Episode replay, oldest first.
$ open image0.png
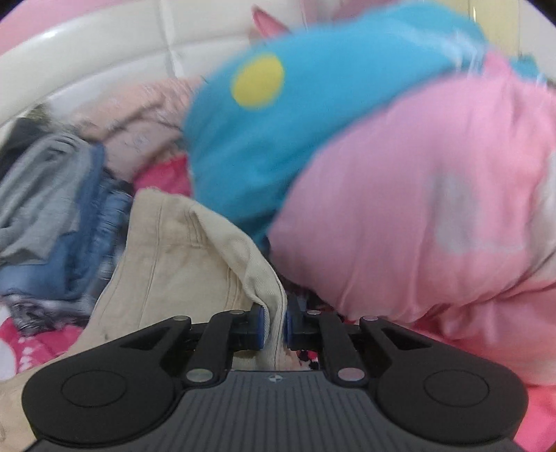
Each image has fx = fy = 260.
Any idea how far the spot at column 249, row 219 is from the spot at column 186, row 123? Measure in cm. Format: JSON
{"result_cm": 16.6}
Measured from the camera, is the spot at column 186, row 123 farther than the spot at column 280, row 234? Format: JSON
{"result": true}
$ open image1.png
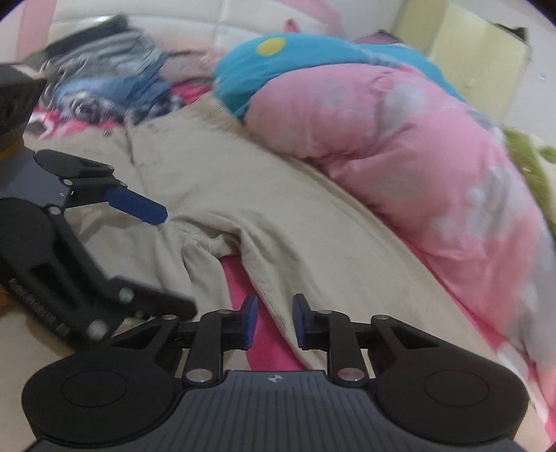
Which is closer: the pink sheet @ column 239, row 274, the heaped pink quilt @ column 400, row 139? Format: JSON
{"result": "pink sheet"}
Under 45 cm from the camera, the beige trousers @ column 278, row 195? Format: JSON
{"result": true}
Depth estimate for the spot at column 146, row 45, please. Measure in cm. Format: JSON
{"result_cm": 40.5}
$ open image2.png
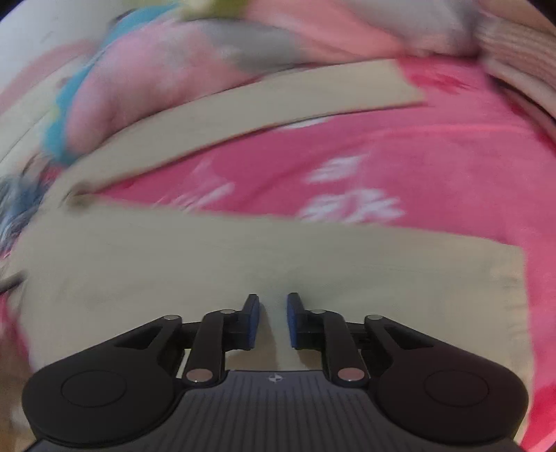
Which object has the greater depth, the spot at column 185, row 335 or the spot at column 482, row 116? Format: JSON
{"result": "spot at column 482, row 116"}
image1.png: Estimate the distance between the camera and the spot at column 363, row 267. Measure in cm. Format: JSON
{"result_cm": 27.7}
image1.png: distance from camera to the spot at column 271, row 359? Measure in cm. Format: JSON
{"result_cm": 17.3}
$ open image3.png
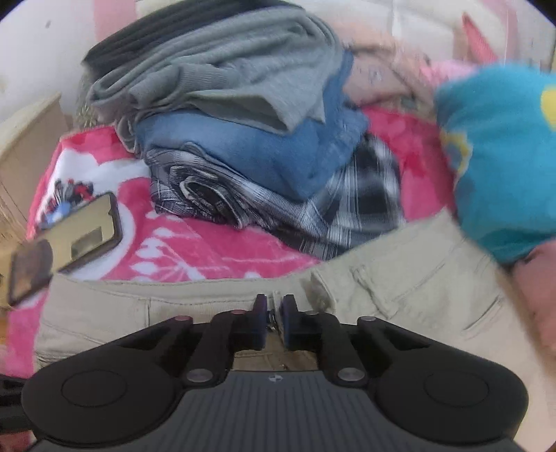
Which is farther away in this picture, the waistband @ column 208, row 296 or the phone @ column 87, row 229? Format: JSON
{"result": "phone"}
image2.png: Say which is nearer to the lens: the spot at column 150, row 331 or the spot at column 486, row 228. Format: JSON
{"result": "spot at column 150, row 331"}
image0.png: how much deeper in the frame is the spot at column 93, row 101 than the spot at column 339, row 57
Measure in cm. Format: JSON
{"result_cm": 28.1}
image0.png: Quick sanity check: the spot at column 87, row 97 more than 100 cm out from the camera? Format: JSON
{"result": false}
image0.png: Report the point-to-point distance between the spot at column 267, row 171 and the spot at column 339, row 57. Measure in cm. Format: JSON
{"result_cm": 11.3}
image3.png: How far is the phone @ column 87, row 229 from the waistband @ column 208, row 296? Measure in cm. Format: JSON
{"result_cm": 14.4}
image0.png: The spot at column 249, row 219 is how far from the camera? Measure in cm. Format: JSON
{"result_cm": 20.0}
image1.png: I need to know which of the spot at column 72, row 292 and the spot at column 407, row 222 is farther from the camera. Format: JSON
{"result": "spot at column 407, row 222"}
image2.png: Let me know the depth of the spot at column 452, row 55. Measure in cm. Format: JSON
{"result_cm": 31.3}
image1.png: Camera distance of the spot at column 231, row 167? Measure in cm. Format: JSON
{"result_cm": 32.4}
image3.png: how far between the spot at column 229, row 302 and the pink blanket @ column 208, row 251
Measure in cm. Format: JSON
{"result_cm": 4.9}
